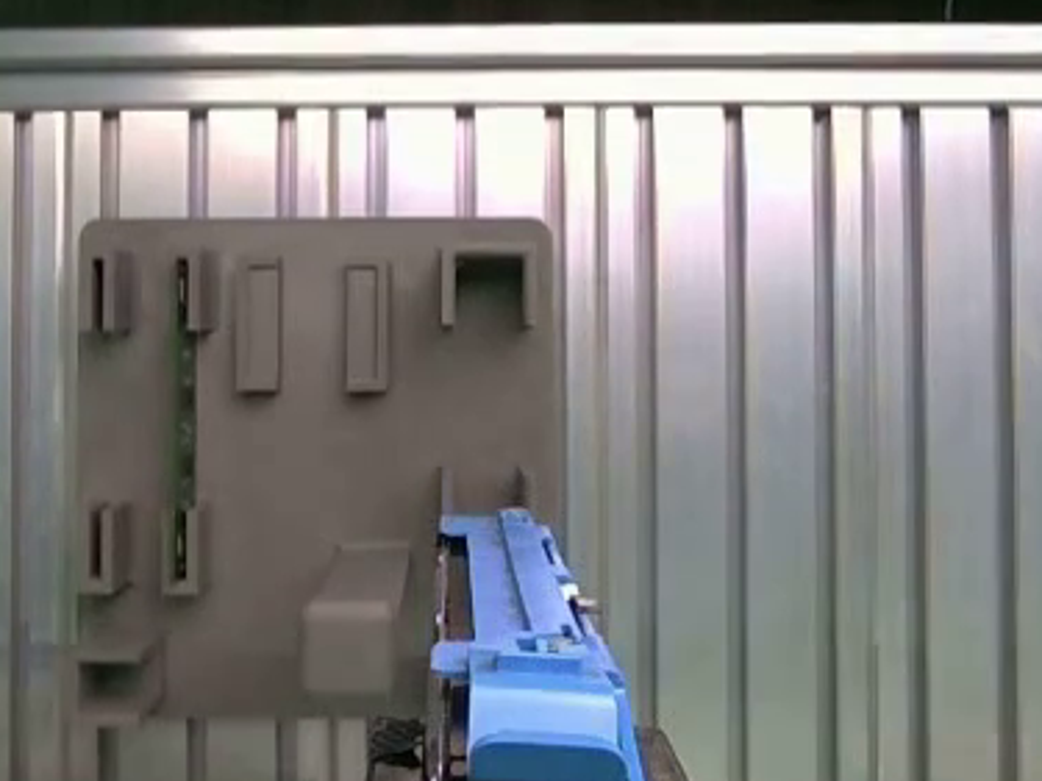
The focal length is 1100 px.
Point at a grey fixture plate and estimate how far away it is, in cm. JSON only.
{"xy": [318, 429], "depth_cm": 47.5}
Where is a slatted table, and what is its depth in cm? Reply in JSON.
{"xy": [898, 459], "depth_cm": 48.6}
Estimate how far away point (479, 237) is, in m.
0.480
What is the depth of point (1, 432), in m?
0.489
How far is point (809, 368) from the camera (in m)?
0.488
